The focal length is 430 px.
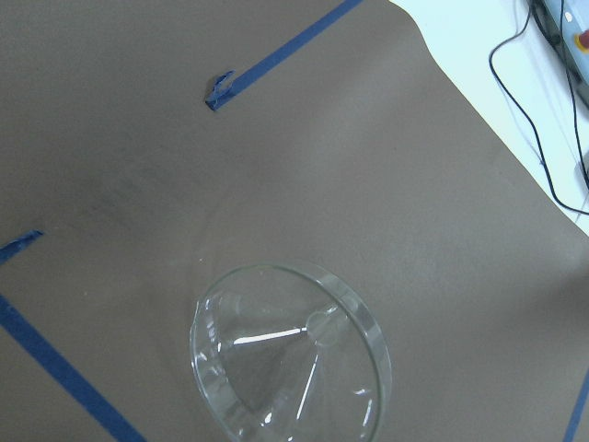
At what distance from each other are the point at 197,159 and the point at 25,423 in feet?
0.577

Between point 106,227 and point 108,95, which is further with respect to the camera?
point 108,95

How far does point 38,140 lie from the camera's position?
25.1 cm

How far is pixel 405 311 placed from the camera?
1.066 feet

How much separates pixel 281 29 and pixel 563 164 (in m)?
0.497

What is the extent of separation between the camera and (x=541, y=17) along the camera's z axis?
2.270 feet

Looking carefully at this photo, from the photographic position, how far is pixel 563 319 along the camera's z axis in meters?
0.395

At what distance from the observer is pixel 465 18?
24.29 inches

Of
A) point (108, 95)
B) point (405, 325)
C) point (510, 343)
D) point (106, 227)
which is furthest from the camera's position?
point (510, 343)

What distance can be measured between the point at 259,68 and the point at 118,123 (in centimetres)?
11.8

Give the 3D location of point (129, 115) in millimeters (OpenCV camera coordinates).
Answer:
(-108, -70, 279)

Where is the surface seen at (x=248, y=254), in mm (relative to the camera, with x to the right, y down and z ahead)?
(-31, 21, 285)

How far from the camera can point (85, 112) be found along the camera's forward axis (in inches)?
10.53

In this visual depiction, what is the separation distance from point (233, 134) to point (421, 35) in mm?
228

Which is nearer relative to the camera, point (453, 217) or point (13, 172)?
point (13, 172)

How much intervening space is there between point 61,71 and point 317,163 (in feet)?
0.596

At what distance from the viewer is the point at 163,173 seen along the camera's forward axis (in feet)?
0.909

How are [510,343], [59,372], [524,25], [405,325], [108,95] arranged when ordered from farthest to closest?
[524,25] → [510,343] → [405,325] → [108,95] → [59,372]

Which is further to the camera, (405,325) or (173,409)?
(405,325)

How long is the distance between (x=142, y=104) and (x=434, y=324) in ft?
0.877

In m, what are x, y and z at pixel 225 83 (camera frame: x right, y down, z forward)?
(-0.051, -0.103, 0.315)

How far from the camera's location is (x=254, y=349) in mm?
268

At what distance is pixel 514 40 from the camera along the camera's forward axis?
0.656 m
